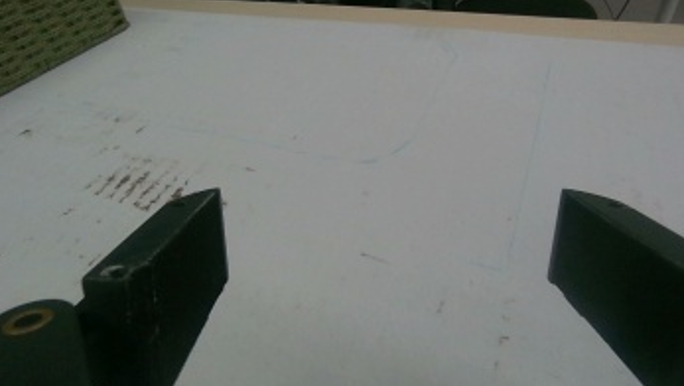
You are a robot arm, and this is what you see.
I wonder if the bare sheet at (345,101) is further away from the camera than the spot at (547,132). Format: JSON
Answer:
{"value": true}
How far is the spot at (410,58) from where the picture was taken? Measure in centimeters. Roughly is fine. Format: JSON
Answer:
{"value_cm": 35}
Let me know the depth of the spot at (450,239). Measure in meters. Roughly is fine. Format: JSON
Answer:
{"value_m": 0.21}
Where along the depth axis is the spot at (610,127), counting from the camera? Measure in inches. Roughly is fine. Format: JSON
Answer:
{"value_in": 10}
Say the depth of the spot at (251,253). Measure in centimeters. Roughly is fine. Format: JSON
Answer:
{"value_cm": 22}
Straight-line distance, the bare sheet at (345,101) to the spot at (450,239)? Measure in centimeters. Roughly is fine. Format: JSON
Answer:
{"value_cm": 15}
